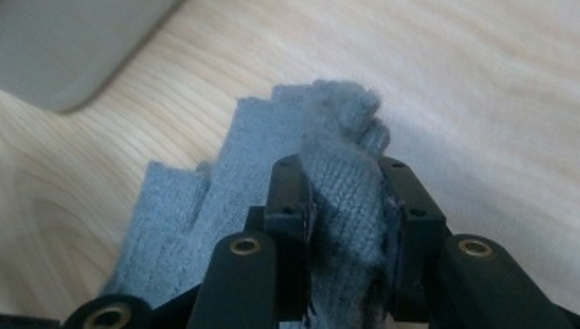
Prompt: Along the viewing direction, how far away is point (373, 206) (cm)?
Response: The depth is 8.7 cm.

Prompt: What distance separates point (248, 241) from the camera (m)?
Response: Approximately 0.073 m.

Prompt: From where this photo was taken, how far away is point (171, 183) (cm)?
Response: Roughly 14.1 cm.

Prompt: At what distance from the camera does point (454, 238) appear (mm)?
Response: The camera is 73 mm from point (454, 238).

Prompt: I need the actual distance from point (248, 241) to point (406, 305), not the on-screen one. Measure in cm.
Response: That's roughly 3.6 cm.

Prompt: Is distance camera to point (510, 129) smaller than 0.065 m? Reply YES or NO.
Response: NO.

